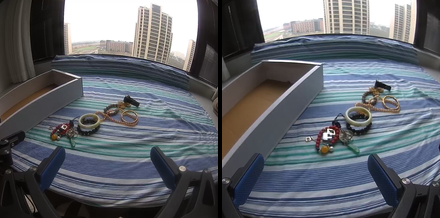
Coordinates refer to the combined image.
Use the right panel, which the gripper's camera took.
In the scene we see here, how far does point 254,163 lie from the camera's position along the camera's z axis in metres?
0.081

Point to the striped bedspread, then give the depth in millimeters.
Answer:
[316,177], 235 millimeters

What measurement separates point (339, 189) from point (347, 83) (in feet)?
1.304

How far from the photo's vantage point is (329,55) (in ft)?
2.334

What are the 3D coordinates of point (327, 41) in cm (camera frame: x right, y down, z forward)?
(-1.3, -40.4, 67.1)

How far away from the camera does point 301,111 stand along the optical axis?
0.368m

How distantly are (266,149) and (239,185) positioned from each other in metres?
0.223

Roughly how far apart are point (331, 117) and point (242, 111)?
0.332 m

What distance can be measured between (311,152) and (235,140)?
0.793 ft

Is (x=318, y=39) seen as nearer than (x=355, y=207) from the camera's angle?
No

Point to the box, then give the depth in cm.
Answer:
[256,107], 39.7 cm

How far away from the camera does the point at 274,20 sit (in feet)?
2.139

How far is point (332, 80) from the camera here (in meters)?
0.522

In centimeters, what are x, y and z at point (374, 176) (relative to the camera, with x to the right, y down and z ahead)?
(4.2, 6.0, 9.6)

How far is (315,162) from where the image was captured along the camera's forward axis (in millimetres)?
262

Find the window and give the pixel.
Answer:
(336,10)

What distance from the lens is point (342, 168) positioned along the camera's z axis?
25.3 cm

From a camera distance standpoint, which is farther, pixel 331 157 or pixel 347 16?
pixel 347 16

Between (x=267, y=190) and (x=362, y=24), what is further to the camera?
(x=362, y=24)

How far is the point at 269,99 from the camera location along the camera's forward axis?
427mm
